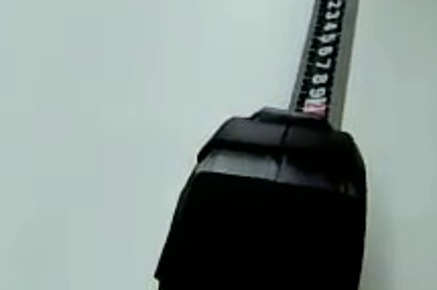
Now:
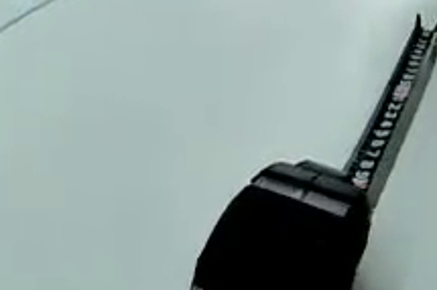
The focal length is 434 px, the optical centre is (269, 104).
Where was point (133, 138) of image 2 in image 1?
[41, 108]
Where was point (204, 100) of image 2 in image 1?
[112, 41]
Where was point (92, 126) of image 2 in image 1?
out of view
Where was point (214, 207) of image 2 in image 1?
[153, 171]
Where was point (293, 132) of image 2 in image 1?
[224, 58]
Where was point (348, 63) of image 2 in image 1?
out of view
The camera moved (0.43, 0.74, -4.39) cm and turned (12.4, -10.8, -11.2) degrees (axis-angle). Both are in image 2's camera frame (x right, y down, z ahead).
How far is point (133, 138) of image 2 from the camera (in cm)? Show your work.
Match in image 1: (41, 108)
Lens distortion: too large to triangulate
Depth ≈ 27.0 cm
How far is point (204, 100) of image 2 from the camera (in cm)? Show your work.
Match in image 1: (112, 41)
Lens distortion: too large to triangulate
Depth ≈ 30.1 cm
